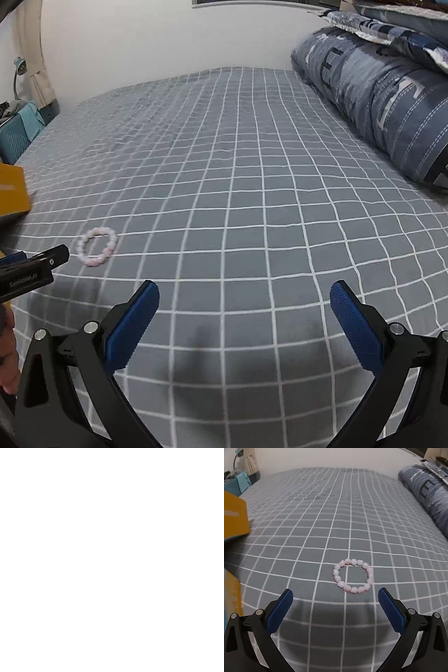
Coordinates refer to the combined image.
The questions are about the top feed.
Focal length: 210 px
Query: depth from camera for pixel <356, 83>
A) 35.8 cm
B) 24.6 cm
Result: A
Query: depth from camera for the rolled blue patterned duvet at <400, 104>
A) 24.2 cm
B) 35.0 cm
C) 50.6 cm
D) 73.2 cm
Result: A
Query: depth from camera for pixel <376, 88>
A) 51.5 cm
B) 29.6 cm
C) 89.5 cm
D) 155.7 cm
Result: B
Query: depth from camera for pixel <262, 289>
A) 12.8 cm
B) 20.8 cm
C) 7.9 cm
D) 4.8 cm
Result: B
